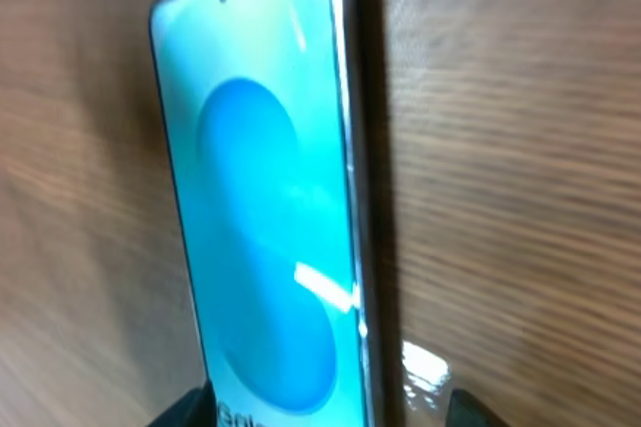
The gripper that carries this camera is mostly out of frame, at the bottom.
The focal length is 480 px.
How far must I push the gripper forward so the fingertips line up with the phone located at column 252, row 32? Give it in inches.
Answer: ~1.9 in.
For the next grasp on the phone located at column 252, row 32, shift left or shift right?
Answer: Left.
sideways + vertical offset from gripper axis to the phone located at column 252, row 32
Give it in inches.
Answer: Left: 0.7 in / up: 2.7 in.
